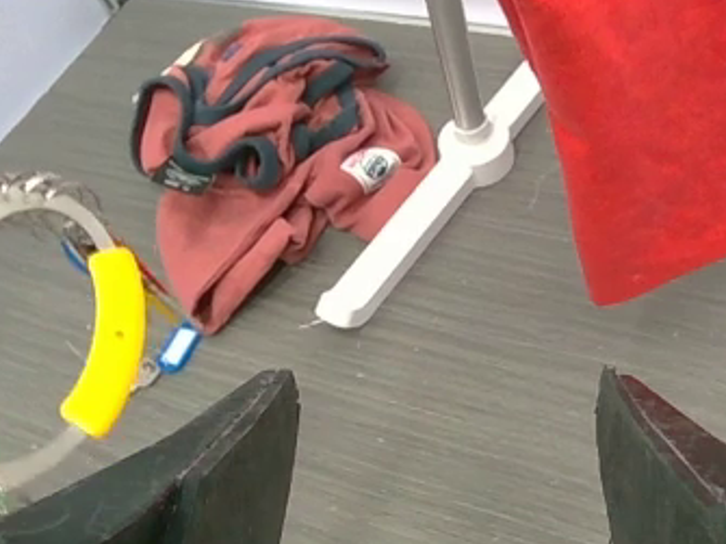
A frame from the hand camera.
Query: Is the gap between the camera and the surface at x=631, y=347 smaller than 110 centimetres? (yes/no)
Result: Yes.
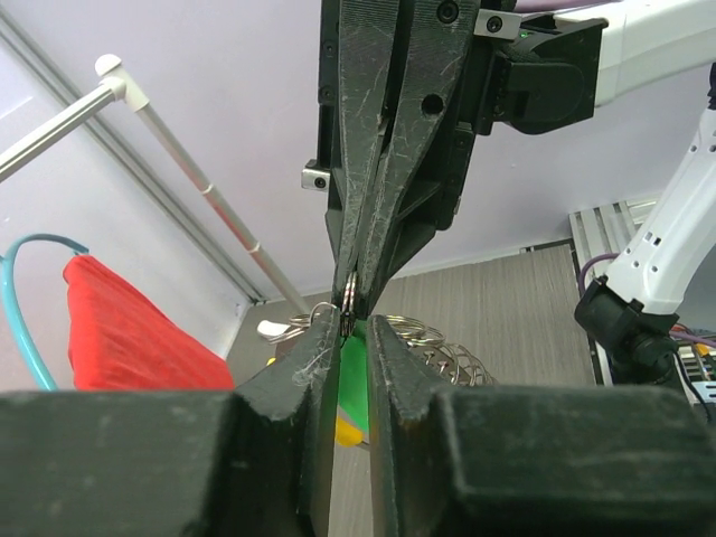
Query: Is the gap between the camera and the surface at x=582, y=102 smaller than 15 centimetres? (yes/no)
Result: No.
